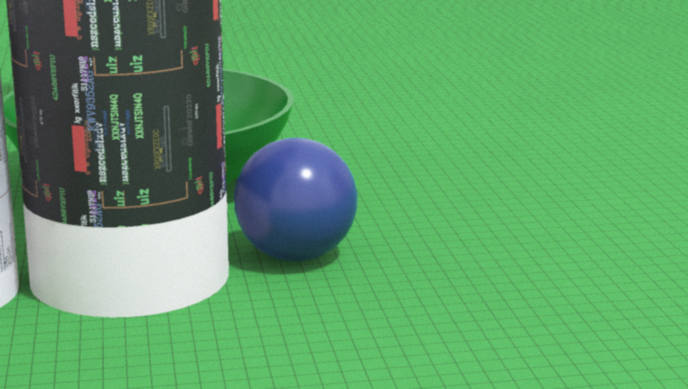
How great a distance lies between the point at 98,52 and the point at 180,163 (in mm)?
58

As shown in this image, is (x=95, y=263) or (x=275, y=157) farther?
(x=275, y=157)

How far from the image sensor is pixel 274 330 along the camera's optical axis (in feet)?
1.728

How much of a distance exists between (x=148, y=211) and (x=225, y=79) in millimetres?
234

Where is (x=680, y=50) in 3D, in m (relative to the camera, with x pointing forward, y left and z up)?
(1.005, -0.262, 0.112)

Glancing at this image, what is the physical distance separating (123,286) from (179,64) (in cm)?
9.6

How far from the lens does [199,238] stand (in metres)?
0.545

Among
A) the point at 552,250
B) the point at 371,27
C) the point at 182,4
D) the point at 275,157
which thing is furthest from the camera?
the point at 371,27

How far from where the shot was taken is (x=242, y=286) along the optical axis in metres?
0.569

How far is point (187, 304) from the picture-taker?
549 millimetres

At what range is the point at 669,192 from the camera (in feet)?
2.262

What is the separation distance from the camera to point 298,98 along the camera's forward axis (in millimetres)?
867

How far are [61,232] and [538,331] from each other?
0.200 metres

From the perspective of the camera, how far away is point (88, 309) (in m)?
0.538

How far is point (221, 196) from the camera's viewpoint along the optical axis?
1.827 ft

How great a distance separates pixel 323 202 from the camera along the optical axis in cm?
56.6

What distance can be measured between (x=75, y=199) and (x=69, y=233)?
1.6 centimetres

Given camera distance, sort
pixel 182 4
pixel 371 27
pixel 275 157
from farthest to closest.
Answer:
pixel 371 27 > pixel 275 157 > pixel 182 4

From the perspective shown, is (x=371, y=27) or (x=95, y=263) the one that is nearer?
(x=95, y=263)

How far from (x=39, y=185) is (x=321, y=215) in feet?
0.400

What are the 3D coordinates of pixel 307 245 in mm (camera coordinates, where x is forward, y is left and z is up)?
(572, 16, -23)

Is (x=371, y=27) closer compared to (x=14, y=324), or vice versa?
(x=14, y=324)

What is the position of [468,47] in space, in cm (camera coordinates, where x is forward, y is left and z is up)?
(101.3, -9.8, 11.6)
